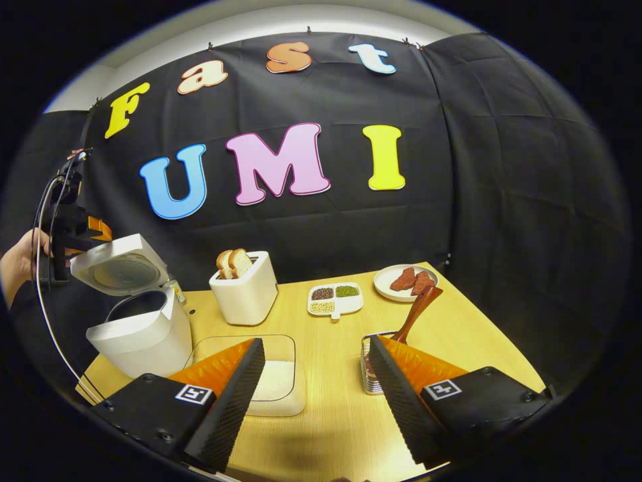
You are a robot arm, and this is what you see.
[request] How far does the point at column 162, row 177 sit from the point at column 390, row 391? Report lengths in inches.
[reply] 37.8 inches.
[request] Where in the image do you see a plate, and how far from the camera (in inches)? Don't guess: give "n/a" if it isn't shown.
[reply] column 385, row 280, 26.2 inches
[request] Give a pixel on the brown wooden spoon, and its distance along the optical axis in inches. Don't guess: give "n/a" if it isn't shown.
[reply] column 416, row 311, 11.5 inches
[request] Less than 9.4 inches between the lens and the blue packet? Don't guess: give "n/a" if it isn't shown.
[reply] n/a
